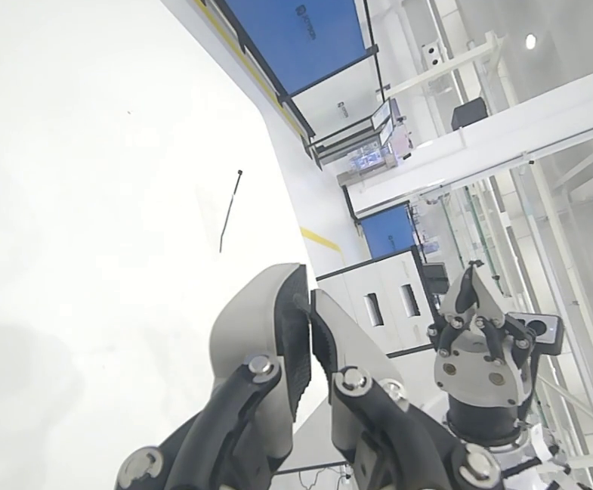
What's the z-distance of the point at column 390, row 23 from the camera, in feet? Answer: 15.6 feet.
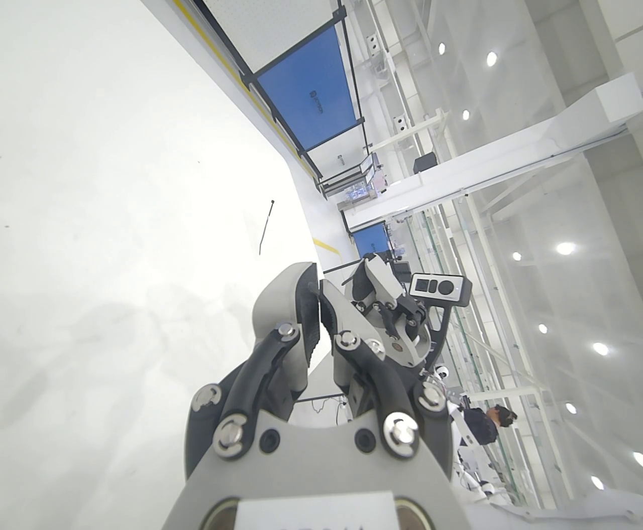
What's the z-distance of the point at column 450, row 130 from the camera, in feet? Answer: 13.7 feet.
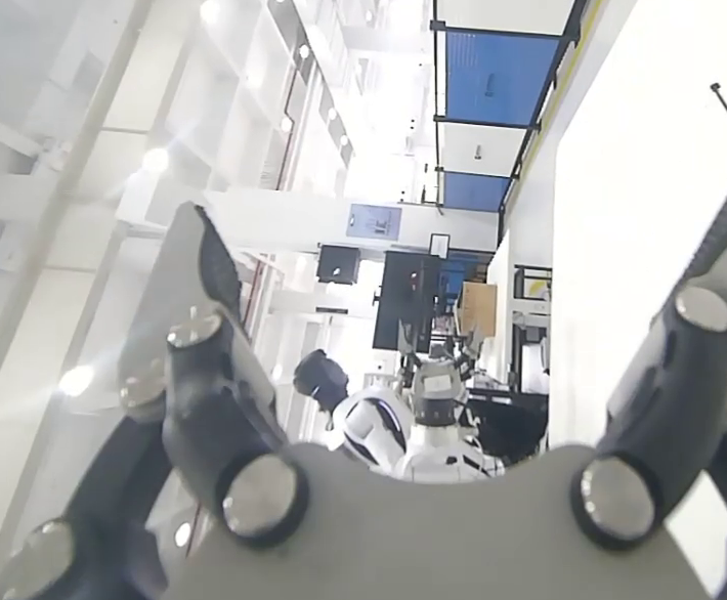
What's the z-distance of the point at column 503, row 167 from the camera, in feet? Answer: 15.0 feet.
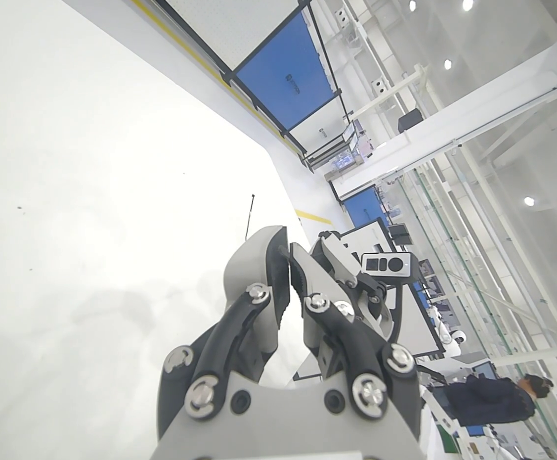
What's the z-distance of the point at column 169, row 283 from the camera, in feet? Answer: 0.8 feet.
